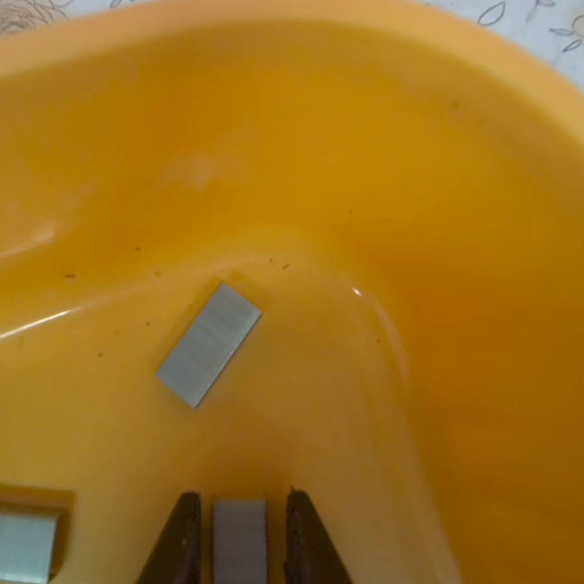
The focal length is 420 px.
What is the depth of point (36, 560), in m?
0.090
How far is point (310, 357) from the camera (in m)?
0.104
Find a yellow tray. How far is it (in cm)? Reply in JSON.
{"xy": [496, 108], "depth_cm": 5.4}
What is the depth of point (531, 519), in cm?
7.9
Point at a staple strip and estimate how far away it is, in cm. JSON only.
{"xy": [240, 566], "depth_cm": 9.2}
